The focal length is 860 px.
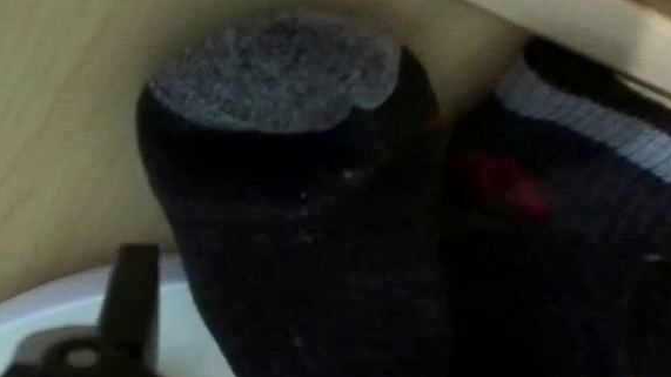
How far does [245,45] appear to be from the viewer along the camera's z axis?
206mm

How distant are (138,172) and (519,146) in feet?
0.35

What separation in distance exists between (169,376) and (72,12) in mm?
149

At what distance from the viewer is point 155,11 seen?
207 mm

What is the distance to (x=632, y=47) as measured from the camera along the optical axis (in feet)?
0.79

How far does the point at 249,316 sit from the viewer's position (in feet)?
0.79

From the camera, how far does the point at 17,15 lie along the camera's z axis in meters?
0.20

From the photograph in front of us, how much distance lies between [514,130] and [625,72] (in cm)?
3.5

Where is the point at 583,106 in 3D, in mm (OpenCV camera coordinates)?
(64, -22, 235)

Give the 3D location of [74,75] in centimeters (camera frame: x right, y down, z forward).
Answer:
(-6.7, -2.9, 21.7)

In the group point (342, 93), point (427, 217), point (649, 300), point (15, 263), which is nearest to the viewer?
point (649, 300)

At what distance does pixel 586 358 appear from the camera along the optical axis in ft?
0.79

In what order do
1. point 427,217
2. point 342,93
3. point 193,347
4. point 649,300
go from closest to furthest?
1. point 649,300
2. point 342,93
3. point 427,217
4. point 193,347

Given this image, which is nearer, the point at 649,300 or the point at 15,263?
the point at 649,300

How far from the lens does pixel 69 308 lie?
0.27m

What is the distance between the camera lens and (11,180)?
240 mm

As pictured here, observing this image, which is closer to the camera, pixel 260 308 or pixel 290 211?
pixel 290 211

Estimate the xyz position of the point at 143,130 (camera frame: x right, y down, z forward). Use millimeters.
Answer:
(-50, -15, 221)

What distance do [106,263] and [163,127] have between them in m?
0.08

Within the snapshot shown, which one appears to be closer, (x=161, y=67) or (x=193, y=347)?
(x=161, y=67)

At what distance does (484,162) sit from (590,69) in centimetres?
3.8

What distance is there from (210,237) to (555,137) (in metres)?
0.10

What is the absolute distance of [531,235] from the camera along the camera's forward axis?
24.4 cm
